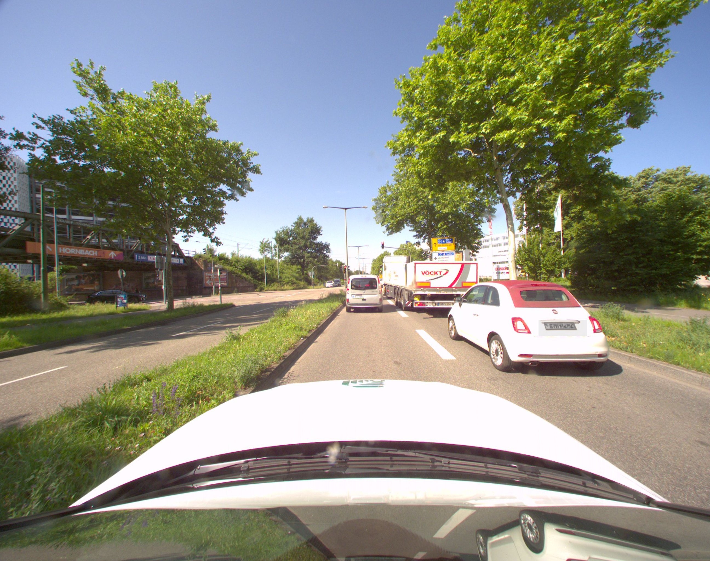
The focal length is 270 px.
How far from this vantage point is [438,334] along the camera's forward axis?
7.17 metres

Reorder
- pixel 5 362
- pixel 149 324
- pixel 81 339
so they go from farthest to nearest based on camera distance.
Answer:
pixel 149 324, pixel 81 339, pixel 5 362

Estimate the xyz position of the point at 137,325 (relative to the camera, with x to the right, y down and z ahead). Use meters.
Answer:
(-9.28, 1.92, 11.08)

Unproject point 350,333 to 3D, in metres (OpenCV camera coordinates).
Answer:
(-0.26, 1.53, 7.59)

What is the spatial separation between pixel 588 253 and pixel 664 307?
21.7 feet

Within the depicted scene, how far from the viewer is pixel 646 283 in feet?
44.4

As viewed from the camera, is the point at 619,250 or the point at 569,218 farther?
the point at 569,218

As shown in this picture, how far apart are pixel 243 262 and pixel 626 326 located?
178ft

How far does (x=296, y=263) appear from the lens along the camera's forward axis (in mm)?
79338

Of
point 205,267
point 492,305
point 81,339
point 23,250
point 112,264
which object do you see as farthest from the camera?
point 205,267

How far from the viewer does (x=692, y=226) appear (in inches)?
477

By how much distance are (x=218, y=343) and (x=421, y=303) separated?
23.3 feet

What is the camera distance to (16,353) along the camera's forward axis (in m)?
7.14

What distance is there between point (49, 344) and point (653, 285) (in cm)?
2465

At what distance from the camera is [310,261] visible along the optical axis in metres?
75.5

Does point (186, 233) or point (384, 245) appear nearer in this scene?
point (186, 233)

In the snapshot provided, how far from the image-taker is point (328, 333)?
24.8 ft

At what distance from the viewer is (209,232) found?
20.7 metres

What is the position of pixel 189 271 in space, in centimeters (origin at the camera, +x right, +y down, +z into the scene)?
(-2862, -126, 4473)

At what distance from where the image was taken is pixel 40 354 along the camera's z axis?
23.5 feet

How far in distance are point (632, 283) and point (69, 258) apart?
46.0 metres

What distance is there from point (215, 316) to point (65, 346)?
6.13m

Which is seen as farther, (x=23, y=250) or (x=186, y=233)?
(x=23, y=250)
